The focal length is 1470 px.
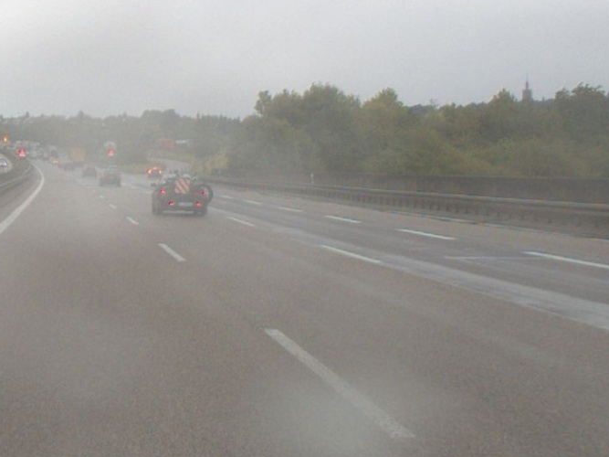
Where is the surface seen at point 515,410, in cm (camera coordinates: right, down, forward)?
(140, 117, 1028)

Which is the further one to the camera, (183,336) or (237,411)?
(183,336)

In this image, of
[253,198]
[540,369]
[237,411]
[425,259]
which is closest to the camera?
[237,411]

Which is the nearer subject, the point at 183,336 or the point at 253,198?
the point at 183,336

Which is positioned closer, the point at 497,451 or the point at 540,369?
the point at 497,451

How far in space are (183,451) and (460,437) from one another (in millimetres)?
1796

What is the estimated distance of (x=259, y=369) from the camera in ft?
40.2

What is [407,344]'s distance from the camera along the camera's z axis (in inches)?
560

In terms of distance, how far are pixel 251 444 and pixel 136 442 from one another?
68 centimetres

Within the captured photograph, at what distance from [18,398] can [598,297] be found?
37.1 feet

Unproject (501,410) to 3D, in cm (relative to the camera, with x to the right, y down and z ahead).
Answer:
(133, 118, 1042)

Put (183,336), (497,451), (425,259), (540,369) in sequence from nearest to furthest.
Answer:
1. (497,451)
2. (540,369)
3. (183,336)
4. (425,259)

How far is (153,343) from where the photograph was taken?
13939mm

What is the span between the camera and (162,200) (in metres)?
50.9

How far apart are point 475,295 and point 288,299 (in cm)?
259

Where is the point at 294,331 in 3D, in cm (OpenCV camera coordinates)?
(-12, 101, 1532)

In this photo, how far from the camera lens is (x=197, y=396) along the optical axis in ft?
34.7

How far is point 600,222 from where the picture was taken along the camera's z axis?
146 ft

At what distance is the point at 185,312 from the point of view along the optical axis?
16.7 meters

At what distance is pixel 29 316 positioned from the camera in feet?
53.2

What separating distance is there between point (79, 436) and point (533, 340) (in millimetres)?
6903

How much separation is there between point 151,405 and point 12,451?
5.90ft

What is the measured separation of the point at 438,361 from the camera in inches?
514
